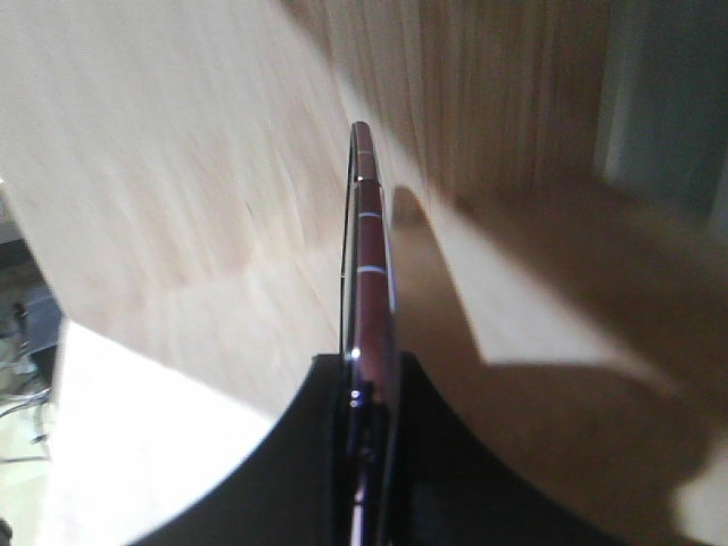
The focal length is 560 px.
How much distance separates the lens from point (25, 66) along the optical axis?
212 millimetres

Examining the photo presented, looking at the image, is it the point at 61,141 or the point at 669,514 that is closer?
the point at 669,514

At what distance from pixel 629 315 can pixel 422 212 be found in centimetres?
11.7

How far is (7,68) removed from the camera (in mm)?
211

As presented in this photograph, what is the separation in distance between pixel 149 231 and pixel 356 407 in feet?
0.639

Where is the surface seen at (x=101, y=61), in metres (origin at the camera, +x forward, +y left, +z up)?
(0.220, 0.102, 0.075)

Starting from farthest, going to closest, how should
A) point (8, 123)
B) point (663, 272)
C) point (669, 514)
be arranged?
point (663, 272)
point (8, 123)
point (669, 514)

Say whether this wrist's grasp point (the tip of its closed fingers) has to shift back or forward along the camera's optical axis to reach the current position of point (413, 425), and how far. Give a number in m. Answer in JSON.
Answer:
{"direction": "back", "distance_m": 0.034}

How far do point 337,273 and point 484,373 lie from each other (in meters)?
0.101

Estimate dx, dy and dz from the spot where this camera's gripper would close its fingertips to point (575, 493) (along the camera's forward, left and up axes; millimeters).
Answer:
(48, -63, -41)

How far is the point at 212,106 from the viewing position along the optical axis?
242 millimetres

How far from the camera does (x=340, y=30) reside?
24.6 cm

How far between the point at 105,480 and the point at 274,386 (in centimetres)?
6.7

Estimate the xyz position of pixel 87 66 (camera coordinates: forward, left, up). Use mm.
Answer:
(219, 107, 73)

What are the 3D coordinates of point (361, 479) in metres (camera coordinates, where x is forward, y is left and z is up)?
(0.089, 0.000, -0.036)

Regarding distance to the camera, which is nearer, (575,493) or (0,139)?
(575,493)

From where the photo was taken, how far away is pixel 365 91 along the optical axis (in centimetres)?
26.2

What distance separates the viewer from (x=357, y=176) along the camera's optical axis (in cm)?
15.0

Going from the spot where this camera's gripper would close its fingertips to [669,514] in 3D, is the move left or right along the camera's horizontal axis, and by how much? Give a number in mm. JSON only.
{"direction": "right", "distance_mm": 87}

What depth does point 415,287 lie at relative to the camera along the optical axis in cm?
26.2

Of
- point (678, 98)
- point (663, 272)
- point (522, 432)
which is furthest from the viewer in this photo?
point (678, 98)

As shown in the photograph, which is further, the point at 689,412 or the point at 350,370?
the point at 689,412

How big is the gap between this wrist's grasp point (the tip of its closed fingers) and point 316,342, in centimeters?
12.6

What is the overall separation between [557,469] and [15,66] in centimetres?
23.7

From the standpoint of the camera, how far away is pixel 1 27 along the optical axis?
20.4 cm

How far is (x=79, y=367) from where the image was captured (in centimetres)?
24.9

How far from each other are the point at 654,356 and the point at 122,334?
0.228 m
